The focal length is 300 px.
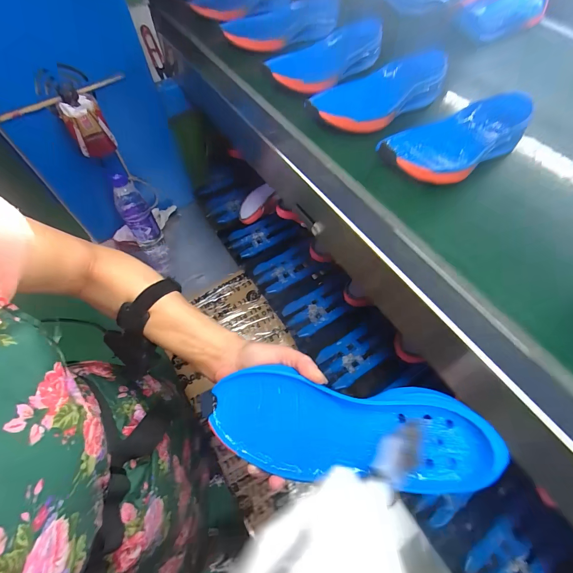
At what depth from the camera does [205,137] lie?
0.741 metres

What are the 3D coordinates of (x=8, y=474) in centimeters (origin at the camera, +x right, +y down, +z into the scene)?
(-15.1, 10.3, 16.6)

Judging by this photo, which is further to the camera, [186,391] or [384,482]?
[186,391]

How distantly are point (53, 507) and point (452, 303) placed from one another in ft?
1.137

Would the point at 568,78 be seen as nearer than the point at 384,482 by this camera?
No

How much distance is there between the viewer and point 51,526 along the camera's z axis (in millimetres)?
186

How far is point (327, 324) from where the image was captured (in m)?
0.720

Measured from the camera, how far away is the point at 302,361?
0.954 feet

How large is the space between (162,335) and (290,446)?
0.185 m

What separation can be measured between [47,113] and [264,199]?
1.576 ft

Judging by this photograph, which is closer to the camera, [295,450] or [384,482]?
[384,482]

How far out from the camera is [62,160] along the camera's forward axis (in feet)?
2.037

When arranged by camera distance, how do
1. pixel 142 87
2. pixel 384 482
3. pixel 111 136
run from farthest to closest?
pixel 142 87, pixel 111 136, pixel 384 482

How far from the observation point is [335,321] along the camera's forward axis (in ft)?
2.354

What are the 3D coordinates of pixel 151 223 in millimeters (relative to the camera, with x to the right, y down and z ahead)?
(-307, -144, 694)

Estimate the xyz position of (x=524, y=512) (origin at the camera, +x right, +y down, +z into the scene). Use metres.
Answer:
(0.425, 0.404, 0.544)

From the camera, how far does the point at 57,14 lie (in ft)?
2.130

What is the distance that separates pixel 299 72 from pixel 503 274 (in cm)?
44.2

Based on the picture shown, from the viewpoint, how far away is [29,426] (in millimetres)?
182

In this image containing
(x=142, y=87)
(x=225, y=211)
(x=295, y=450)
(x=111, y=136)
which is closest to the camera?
(x=295, y=450)

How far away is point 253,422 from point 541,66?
3.055ft

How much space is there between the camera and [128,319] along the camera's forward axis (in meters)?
0.356

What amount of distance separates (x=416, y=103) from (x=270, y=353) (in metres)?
0.425
